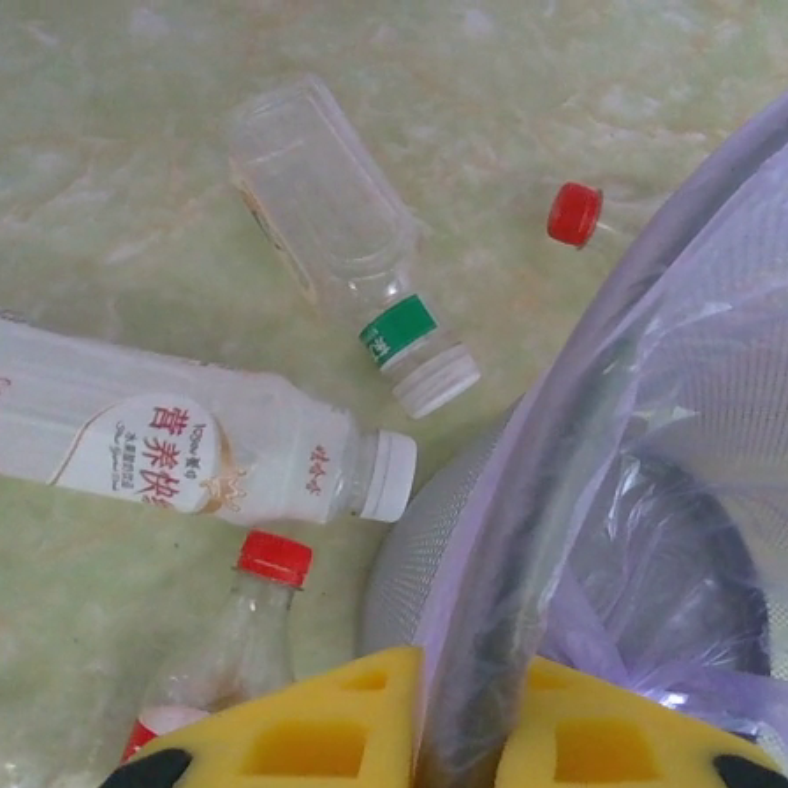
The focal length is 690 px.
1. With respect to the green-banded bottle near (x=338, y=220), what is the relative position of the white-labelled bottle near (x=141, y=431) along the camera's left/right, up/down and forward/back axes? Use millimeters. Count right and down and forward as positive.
-72, 96, -42
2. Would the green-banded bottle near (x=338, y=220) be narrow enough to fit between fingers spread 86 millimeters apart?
Yes.
